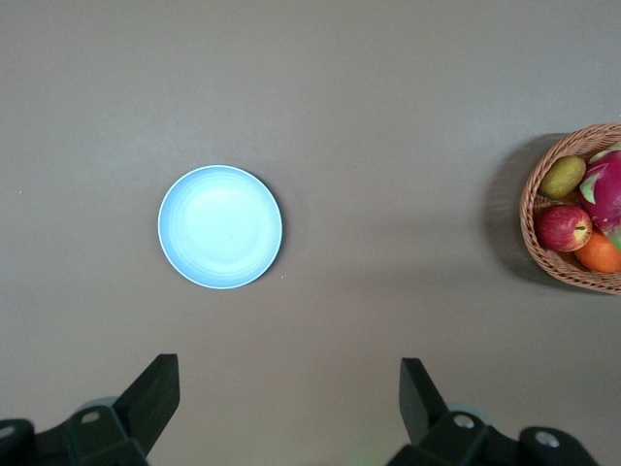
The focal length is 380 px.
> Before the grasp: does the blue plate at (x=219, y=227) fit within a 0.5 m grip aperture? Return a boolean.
true
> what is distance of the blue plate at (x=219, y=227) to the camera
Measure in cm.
61.7
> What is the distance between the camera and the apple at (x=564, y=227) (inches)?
21.3
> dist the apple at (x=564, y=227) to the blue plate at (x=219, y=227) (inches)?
20.6
